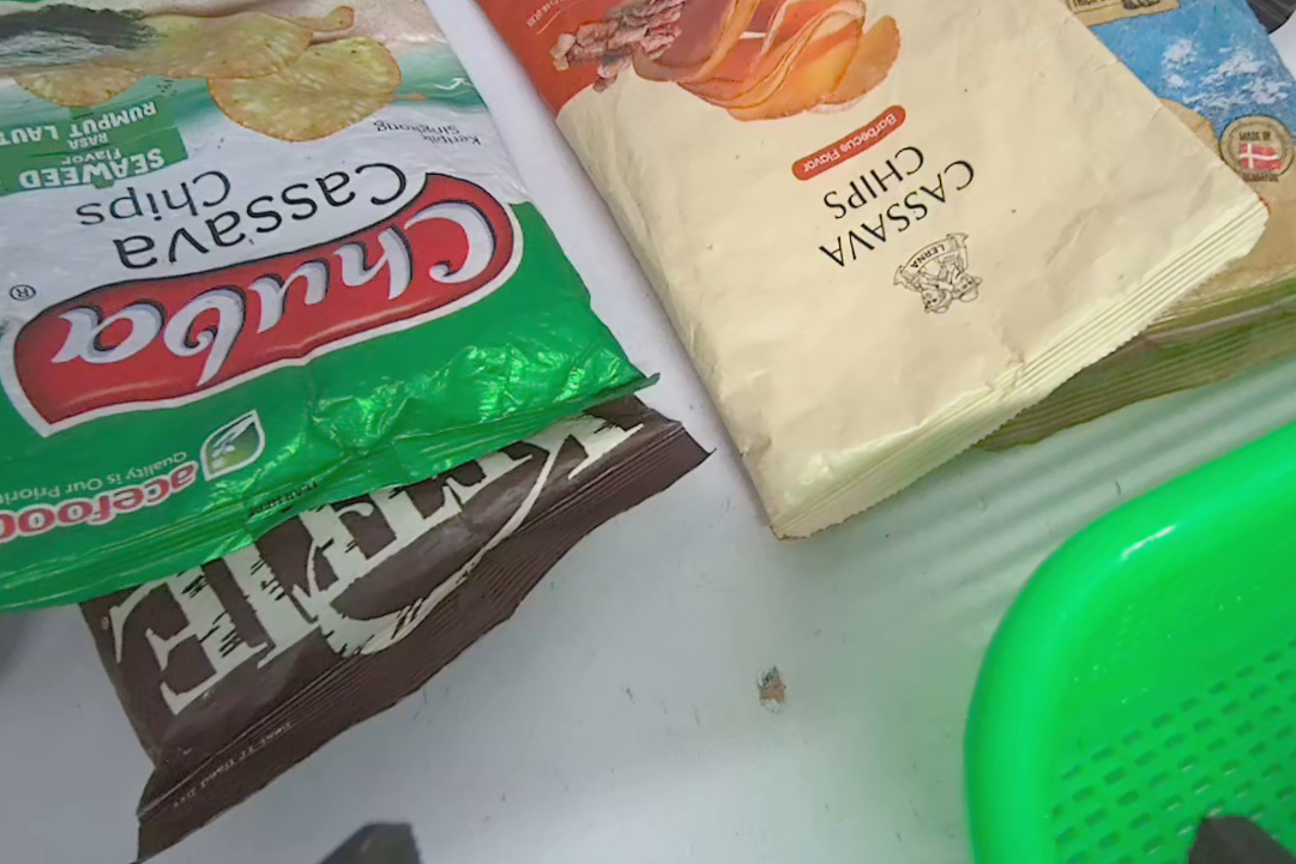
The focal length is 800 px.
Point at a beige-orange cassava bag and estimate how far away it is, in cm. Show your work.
Location: (916, 204)
Edge pixels: (642, 261), (1063, 7)
Apparent span = √((1063 - 642)² + (261 - 7)²) = 492 px
Real span ≈ 19.2 cm
Depth = focal length × real span / apparent span = 800 × 19.2 / 492 = 31.2 cm
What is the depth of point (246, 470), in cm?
22.3
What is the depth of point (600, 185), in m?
0.33
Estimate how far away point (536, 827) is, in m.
0.24
